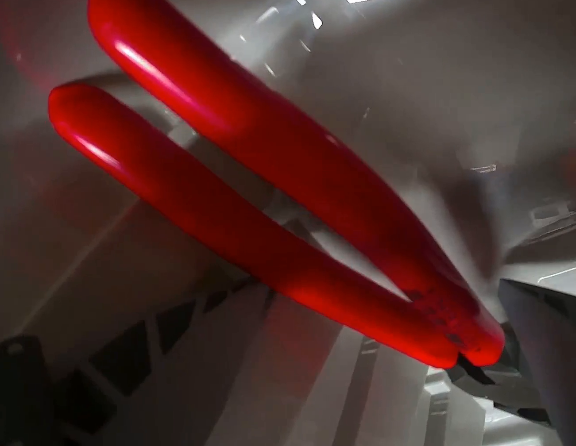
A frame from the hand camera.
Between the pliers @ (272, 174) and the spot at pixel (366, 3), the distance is 4.7 cm.
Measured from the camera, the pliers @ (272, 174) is 8.5 cm away.
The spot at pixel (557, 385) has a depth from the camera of 8.5 cm.
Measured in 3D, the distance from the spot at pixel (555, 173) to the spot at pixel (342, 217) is 6.3 cm.
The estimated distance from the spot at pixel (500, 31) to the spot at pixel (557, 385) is 8.1 cm.
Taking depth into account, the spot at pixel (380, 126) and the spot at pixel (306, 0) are 3.7 cm apart.
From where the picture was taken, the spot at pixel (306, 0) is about 9.9 cm away.
